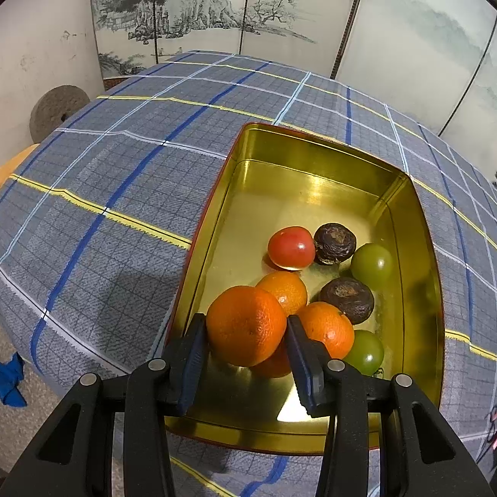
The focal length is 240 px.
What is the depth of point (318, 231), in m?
0.18
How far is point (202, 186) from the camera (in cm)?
21.0
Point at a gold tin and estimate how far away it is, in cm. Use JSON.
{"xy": [320, 161], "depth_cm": 21.0}
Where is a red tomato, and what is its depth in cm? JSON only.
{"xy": [290, 246], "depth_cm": 15.8}
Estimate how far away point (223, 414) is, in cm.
12.6
